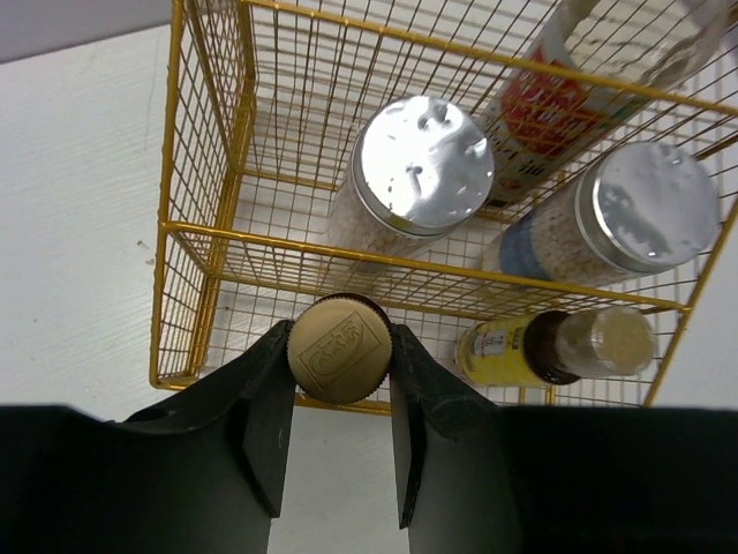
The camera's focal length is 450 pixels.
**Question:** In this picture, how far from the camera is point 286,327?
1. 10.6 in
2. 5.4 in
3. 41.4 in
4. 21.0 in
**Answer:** 2

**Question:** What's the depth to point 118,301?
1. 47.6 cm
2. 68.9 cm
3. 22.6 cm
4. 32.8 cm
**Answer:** 4

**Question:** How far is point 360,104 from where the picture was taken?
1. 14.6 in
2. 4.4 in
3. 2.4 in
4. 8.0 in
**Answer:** 1

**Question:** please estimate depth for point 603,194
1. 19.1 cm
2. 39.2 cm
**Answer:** 1

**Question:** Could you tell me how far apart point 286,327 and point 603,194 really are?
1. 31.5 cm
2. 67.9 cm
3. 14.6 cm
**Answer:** 3

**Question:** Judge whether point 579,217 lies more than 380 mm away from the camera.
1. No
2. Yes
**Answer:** 1

